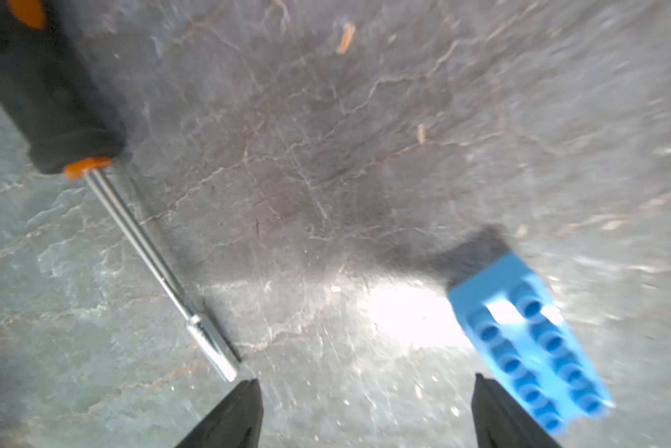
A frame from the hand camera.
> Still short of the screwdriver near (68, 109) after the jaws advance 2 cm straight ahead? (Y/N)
Y
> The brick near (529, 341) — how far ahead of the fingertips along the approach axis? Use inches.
0.5 in
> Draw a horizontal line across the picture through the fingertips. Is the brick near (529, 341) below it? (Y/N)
N
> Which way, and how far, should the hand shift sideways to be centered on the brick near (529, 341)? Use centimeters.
Right 6.0 cm
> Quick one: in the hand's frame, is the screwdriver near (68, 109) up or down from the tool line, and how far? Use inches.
Up 3.3 in
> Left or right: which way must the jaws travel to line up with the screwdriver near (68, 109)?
Left
